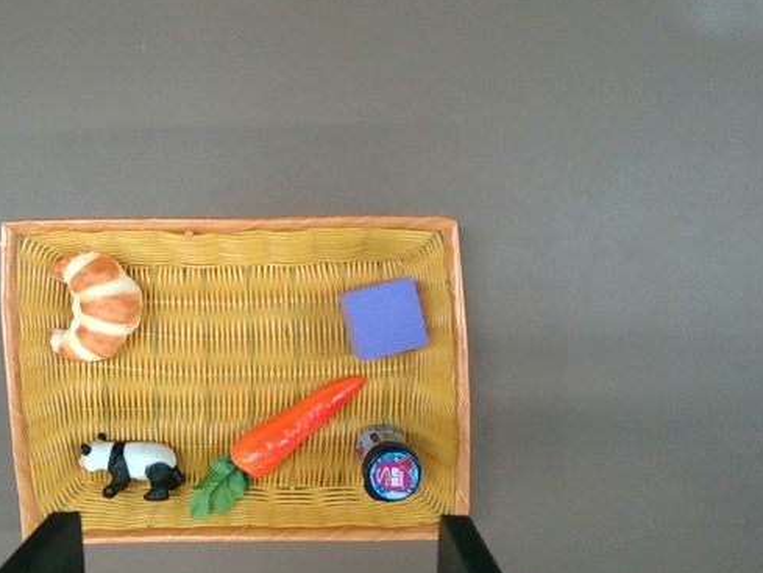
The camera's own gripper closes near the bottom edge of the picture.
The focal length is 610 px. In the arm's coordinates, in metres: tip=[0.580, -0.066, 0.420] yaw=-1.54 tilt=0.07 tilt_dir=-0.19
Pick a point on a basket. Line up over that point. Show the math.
Basket: pixel (239, 334)
Where the gripper would land: (281, 380)
Gap right in the image ~ -0.040 m
Gap up in the image ~ 0.044 m
Image right, in the arm's axes = (cos(yaw), sin(yaw)) = (cos(-1.54), sin(-1.54)) = (0.031, -1.000)
Image up, in the arm's axes = (-sin(yaw), cos(yaw)) = (1.000, 0.031)
Move = gap right * image right + gap up * image up = -0.040 * (0.031, -1.000) + 0.044 * (1.000, 0.031) = (0.043, 0.041) m
New position = tip + move = (0.580, -0.066) + (0.043, 0.041) = (0.623, -0.025) m
Distance to move = sqrt(0.043**2 + 0.041**2) = 0.059 m
Lined up before the move (within 0.02 m)? 0.059 >= 0.02, so no
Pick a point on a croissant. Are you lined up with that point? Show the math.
Croissant: pixel (108, 303)
Where the gripper would land: (281, 380)
Gap right in the image ~ -0.150 m
Gap up in the image ~ 0.076 m
Image right, in the arm's axes = (cos(yaw), sin(yaw)) = (cos(-1.54), sin(-1.54)) = (0.031, -1.000)
Image up, in the arm's axes = (-sin(yaw), cos(yaw)) = (1.000, 0.031)
Move = gap right * image right + gap up * image up = -0.150 * (0.031, -1.000) + 0.076 * (1.000, 0.031) = (0.071, 0.152) m
New position = tip + move = (0.580, -0.066) + (0.071, 0.152) = (0.651, 0.086) m
Distance to move = sqrt(0.071**2 + 0.152**2) = 0.168 m
Lined up (within 0.02 m)? 0.168 >= 0.02, so no
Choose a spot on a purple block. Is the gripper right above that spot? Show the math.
Purple block: pixel (381, 314)
Where the gripper would land: (281, 380)
Gap right in the image ~ 0.088 m
Gap up in the image ~ 0.062 m
Image right, in the arm's axes = (cos(yaw), sin(yaw)) = (cos(-1.54), sin(-1.54)) = (0.031, -1.000)
Image up, in the arm's axes = (-sin(yaw), cos(yaw)) = (1.000, 0.031)
Move = gap right * image right + gap up * image up = 0.088 * (0.031, -1.000) + 0.062 * (1.000, 0.031) = (0.065, -0.086) m
New position = tip + move = (0.580, -0.066) + (0.065, -0.086) = (0.645, -0.152) m
Distance to move = sqrt(0.065**2 + (-0.086)**2) = 0.108 m
Lined up (within 0.02 m)? 0.108 >= 0.02, so no
